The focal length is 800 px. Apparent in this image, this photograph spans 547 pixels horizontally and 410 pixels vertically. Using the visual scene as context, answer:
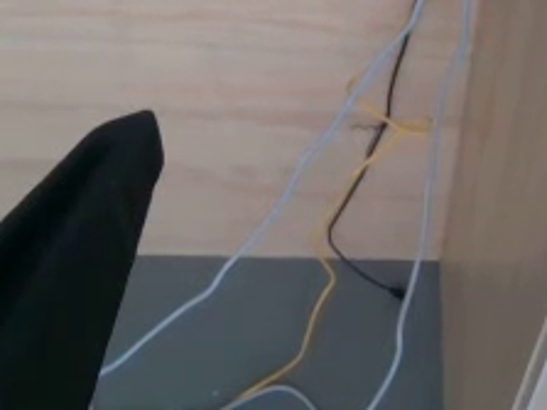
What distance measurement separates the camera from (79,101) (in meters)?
1.150

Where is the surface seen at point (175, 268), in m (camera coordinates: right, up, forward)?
(-0.151, -0.104, 1.386)

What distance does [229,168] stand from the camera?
1221 millimetres

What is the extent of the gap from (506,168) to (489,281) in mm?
135

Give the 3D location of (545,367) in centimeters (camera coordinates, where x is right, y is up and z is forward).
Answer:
(19.7, -11.8, 56.5)

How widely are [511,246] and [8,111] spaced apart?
0.770 m

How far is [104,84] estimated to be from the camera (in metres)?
1.119

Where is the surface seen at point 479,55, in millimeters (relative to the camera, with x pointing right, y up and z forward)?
(241, 173, 910)

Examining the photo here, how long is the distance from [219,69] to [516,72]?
1.590 feet

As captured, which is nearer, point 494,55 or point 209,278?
point 494,55

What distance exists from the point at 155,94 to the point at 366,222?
1.243ft

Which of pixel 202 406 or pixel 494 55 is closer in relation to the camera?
pixel 494 55

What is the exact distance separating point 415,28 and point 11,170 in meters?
0.656

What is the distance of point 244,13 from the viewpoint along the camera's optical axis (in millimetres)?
994

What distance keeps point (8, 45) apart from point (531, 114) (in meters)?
0.721

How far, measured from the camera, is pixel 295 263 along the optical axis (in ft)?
4.462

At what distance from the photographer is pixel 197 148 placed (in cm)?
119.6

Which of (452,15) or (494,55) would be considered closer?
(494,55)

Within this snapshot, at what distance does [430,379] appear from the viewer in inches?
47.88

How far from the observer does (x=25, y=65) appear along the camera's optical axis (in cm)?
111.0

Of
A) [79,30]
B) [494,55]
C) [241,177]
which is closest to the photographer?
[494,55]

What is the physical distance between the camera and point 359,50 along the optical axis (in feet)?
3.316

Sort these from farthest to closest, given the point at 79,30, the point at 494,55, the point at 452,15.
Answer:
the point at 79,30 → the point at 452,15 → the point at 494,55
